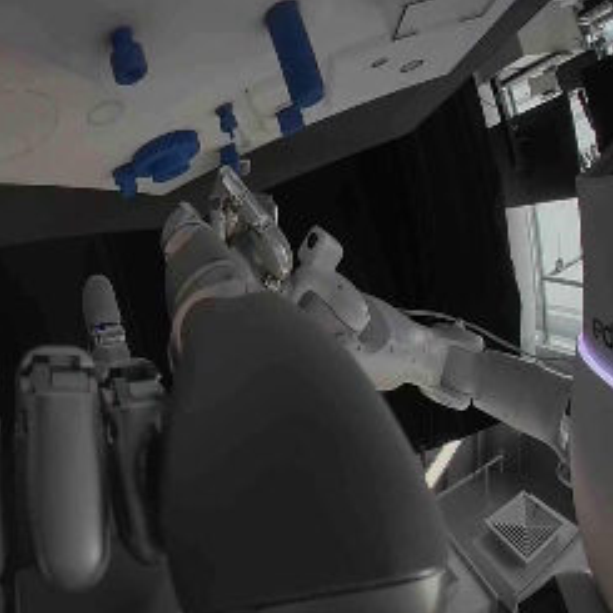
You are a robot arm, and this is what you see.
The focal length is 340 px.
(1) Can you tell me which is farther away, the surface at 198,121 or the surface at 399,248?
Solution: the surface at 399,248
(2) Can you tell me which is farther away, the surface at 349,36 or the surface at 374,261?
Solution: the surface at 374,261
(3) Can you tell me which is farther away, the surface at 389,293 or the surface at 283,163?
Solution: the surface at 389,293
(4) Could you tell me how far apart the surface at 399,248 and the surface at 198,121 really are in centimetres? Roughly is fine. Write numbers in words.
Solution: one hundred thirty-three centimetres
(5) How far back from the lens is the surface at 371,118 in centimetres? Roughly is fine. Write numbers in words.
Solution: forty-nine centimetres
(6) In the actual world, the surface at 374,261 is how far from the surface at 283,163 in centimetres? Roughly is fine. Write numbers in words.
Solution: ninety-three centimetres
